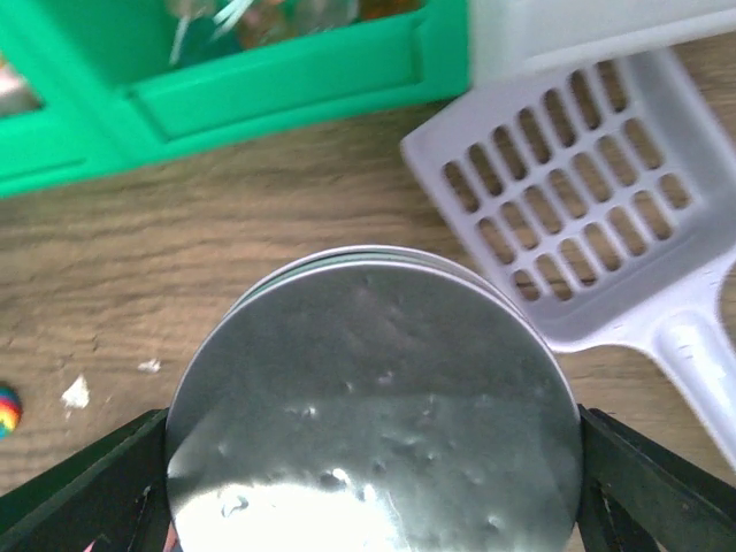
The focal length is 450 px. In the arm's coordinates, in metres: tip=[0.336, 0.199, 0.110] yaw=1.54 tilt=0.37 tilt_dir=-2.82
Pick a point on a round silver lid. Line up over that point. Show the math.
Round silver lid: pixel (372, 405)
Going straight down, the gripper lands at: (373, 437)
Offset right in the image ~ 0.002 m
Offset up in the image ~ 0.013 m
Image right, in the arm's axes = (cos(yaw), sin(yaw)) = (cos(1.54), sin(1.54)) = (0.031, 1.000)
Image up, in the arm's axes = (-sin(yaw), cos(yaw)) = (-1.000, 0.031)
Move = offset right * image right + offset up * image up = 0.002 * (0.031, 1.000) + 0.013 * (-1.000, 0.031) = (-0.013, 0.002) m
Target = tip + move = (0.336, 0.199) + (-0.013, 0.002) = (0.323, 0.201) m
Length of the move = sqrt((-0.013)**2 + 0.002**2) = 0.013 m
Lined up before moving (within 0.02 m)? 0.013 < 0.02, so yes
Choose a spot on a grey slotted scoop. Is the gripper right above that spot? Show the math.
Grey slotted scoop: pixel (599, 221)
Going straight down, the gripper lands at: (373, 437)
Offset right in the image ~ 0.077 m
Offset up in the image ~ 0.048 m
Image right, in the arm's axes = (cos(yaw), sin(yaw)) = (cos(1.54), sin(1.54)) = (0.031, 1.000)
Image up, in the arm's axes = (-sin(yaw), cos(yaw)) = (-1.000, 0.031)
Move = offset right * image right + offset up * image up = 0.077 * (0.031, 1.000) + 0.048 * (-1.000, 0.031) = (-0.046, 0.078) m
Target = tip + move = (0.336, 0.199) + (-0.046, 0.078) = (0.290, 0.277) m
Length of the move = sqrt((-0.046)**2 + 0.078**2) = 0.091 m
Lined up (within 0.02 m)? 0.091 >= 0.02, so no
